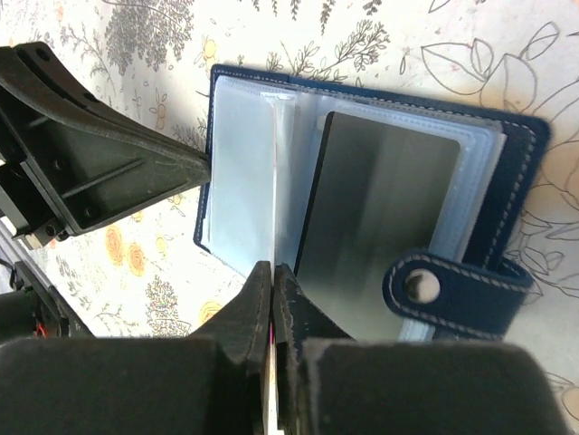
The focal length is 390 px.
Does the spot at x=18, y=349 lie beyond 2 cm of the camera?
Yes.
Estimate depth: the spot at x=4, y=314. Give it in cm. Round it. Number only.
45
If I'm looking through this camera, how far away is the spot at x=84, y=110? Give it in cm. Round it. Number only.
21
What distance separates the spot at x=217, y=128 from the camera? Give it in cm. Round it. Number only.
19
